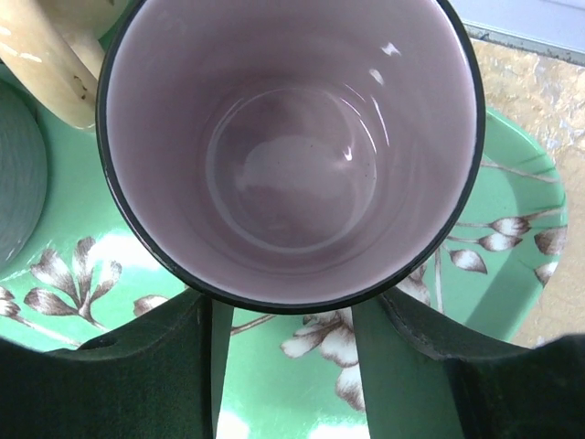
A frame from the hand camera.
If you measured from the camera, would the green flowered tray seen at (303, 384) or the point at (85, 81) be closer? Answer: the point at (85, 81)
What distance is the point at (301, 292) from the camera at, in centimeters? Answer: 8.9 cm
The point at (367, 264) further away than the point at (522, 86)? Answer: no
